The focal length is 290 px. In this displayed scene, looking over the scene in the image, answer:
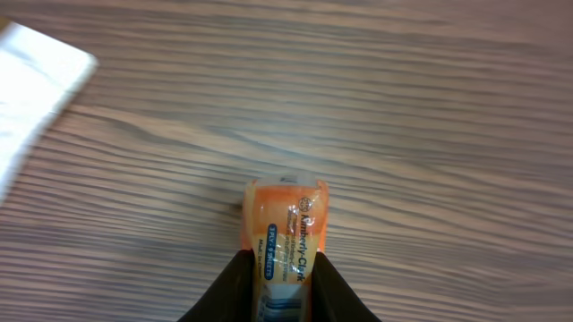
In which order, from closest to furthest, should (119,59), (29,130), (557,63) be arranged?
(29,130)
(119,59)
(557,63)

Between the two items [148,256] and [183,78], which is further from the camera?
[183,78]

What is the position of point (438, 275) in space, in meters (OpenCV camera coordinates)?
(0.103, 0.077, 0.193)

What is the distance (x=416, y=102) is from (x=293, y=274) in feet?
0.588

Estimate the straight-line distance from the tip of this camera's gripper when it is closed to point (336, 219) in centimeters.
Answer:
9.9

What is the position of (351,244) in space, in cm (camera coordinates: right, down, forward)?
(4.3, 5.5, 18.7)

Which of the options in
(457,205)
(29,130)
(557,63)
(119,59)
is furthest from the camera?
(557,63)

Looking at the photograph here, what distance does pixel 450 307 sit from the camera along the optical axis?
19.0cm

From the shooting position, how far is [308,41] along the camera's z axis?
0.206 m

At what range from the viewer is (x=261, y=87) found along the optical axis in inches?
7.64

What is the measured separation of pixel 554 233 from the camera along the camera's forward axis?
213 mm

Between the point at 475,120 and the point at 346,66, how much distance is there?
107 millimetres

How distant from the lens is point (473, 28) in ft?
0.762

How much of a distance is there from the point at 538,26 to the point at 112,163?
34.5 cm

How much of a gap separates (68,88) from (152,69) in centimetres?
4.7

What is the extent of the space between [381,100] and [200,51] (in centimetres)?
12.9

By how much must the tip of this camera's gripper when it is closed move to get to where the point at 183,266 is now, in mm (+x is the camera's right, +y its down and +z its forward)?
(-58, 27, 74)

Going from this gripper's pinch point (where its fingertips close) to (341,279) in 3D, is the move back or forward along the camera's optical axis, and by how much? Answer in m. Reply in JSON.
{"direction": "back", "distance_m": 0.023}

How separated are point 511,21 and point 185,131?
0.906 ft

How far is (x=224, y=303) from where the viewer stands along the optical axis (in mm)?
61

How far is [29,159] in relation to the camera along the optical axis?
6.45 inches

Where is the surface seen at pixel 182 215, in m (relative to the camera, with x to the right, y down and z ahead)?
(-0.061, 0.033, 0.173)

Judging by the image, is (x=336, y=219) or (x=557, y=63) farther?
(x=557, y=63)

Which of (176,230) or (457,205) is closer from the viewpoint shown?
(176,230)

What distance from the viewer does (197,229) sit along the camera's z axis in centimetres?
17.3

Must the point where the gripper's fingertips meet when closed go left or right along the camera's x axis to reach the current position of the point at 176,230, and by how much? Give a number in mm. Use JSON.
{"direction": "left", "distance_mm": 63}

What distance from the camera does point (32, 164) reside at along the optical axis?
0.164m
